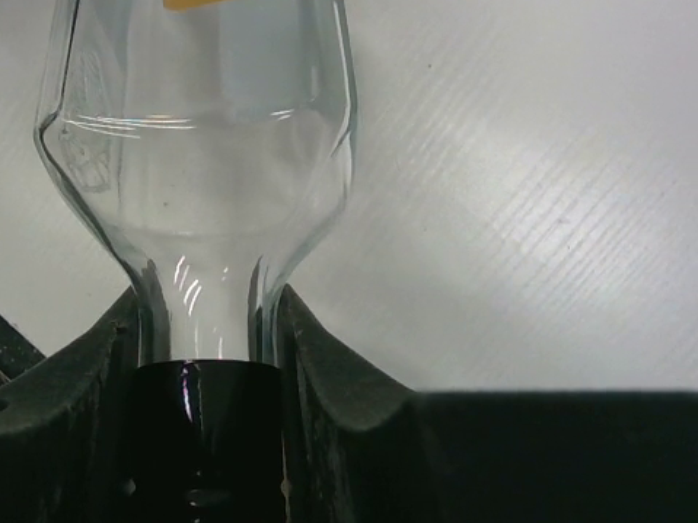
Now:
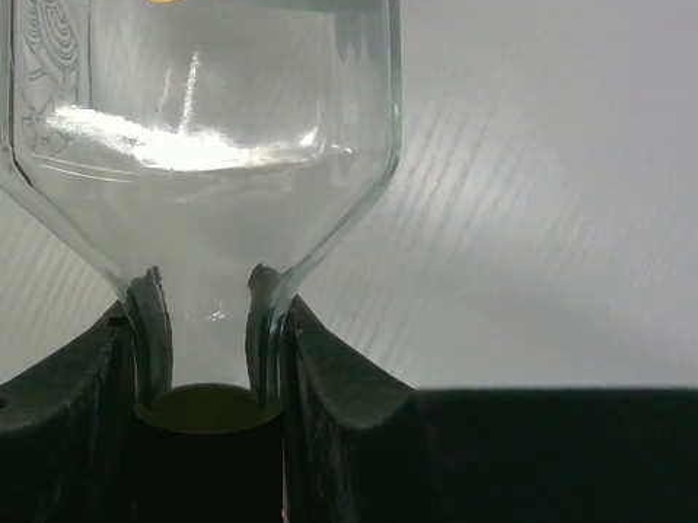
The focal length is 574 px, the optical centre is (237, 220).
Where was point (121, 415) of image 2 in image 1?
on the gripper
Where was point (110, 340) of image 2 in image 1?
on the gripper
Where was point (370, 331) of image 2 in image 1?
[491, 102]
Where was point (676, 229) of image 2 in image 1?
out of view
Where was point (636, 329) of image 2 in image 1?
out of view
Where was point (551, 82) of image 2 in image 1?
out of view
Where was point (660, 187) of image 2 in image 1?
out of view
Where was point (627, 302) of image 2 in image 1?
out of view
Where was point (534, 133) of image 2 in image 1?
out of view
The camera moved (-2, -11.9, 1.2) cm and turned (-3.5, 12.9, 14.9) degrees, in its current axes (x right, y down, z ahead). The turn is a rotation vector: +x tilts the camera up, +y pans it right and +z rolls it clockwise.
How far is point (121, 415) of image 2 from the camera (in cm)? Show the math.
In image 1: it moves with the camera, so can't triangulate
Depth ≈ 10.2 cm
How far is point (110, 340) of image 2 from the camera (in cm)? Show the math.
In image 1: it moves with the camera, so can't triangulate
Depth ≈ 10.4 cm
